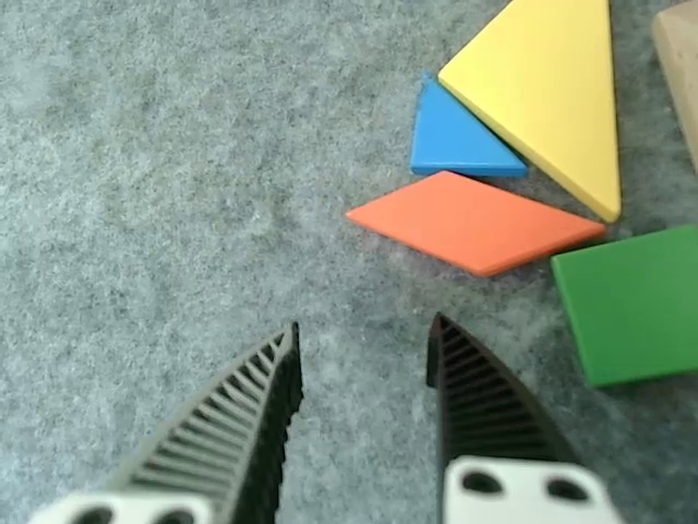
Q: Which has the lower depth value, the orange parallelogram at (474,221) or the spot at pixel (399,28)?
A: Comparing the orange parallelogram at (474,221) with the spot at pixel (399,28), the nearer to the camera is the orange parallelogram at (474,221).
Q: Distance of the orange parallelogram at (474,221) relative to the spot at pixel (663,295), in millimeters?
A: The 3D distance between the spot at pixel (663,295) and the orange parallelogram at (474,221) comes to 46 millimeters.
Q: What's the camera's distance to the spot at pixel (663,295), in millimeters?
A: From the viewpoint of this photo, the spot at pixel (663,295) is 113 millimeters away.
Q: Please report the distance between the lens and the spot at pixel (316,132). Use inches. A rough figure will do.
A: The spot at pixel (316,132) lies at roughly 7 inches from the camera.
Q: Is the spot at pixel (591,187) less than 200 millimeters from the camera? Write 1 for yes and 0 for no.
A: 1
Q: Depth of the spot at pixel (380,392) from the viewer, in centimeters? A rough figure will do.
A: In this image, the depth of the spot at pixel (380,392) is roughly 15 centimeters.
